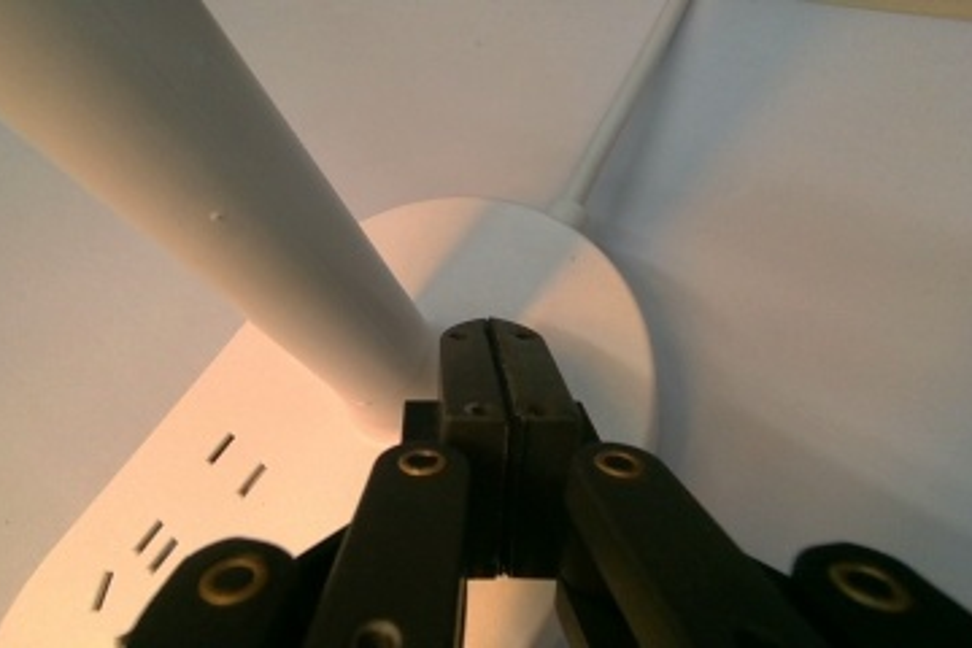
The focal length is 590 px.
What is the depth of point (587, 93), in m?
0.191
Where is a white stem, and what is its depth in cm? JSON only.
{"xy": [114, 76], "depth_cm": 5.3}
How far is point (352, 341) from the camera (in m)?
0.095
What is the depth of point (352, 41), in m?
0.249
